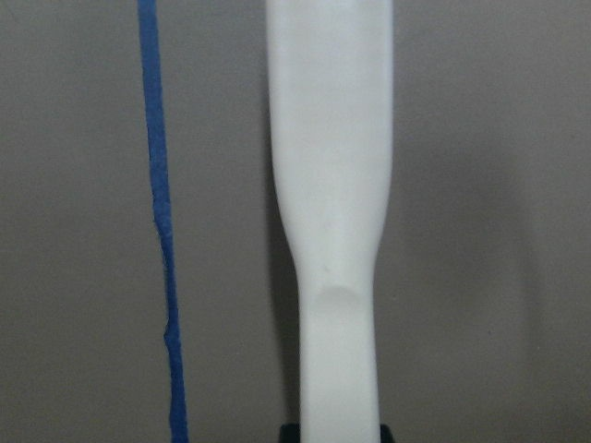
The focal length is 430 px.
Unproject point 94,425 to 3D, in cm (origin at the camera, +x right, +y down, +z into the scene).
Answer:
(-11.3, 11.5, 23.9)

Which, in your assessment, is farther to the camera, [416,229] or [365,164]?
[416,229]

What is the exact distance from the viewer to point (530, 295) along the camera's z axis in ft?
0.770

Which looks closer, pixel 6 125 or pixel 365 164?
pixel 365 164

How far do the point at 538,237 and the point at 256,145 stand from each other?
6.36 inches

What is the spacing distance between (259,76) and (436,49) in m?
0.094

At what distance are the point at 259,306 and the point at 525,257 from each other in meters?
0.149

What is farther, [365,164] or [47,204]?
[47,204]

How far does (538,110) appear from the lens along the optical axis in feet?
0.749

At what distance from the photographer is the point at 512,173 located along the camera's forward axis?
23.0 cm

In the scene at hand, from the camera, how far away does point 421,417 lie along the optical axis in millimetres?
238

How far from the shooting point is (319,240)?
0.142 metres

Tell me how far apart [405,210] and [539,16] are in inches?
4.90

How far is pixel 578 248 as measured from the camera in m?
0.233

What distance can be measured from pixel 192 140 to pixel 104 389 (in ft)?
0.481

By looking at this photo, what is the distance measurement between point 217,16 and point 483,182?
0.548ft

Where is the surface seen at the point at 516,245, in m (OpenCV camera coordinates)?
(0.120, 0.014, 0.233)

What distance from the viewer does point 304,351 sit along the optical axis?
0.141 meters

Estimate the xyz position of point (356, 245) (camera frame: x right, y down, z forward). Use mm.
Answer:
(20, 8, 142)

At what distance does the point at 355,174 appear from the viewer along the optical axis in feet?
0.468

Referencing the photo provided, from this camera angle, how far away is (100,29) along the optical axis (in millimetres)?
225
